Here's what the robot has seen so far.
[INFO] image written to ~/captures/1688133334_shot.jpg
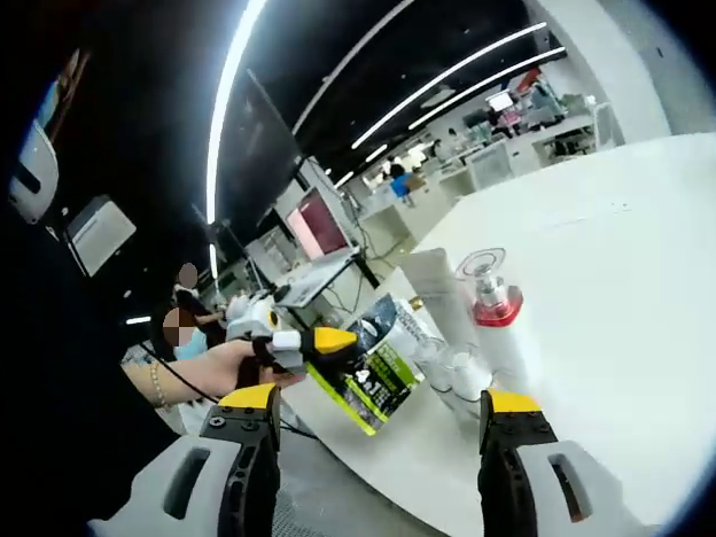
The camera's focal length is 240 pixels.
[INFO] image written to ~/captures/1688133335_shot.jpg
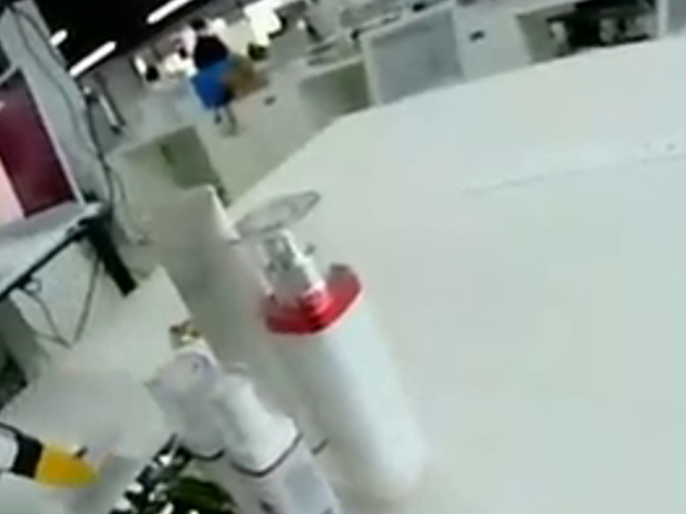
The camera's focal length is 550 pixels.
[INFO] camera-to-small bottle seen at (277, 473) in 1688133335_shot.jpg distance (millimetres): 218
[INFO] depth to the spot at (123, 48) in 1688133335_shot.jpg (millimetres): 4943
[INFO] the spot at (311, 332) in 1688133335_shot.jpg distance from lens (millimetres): 226
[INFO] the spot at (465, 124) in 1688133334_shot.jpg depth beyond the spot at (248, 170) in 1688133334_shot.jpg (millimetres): 3550
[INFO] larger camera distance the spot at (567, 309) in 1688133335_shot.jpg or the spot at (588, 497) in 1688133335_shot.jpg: spot at (567, 309) in 1688133335_shot.jpg
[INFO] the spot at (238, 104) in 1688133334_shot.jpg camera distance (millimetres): 590
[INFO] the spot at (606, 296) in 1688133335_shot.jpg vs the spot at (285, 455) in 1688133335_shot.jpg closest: spot at (285, 455) in 1688133335_shot.jpg
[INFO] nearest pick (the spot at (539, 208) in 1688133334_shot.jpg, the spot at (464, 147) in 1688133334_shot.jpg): spot at (539, 208) in 1688133334_shot.jpg
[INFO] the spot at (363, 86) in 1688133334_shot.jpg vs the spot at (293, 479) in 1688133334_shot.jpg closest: spot at (293, 479) in 1688133334_shot.jpg
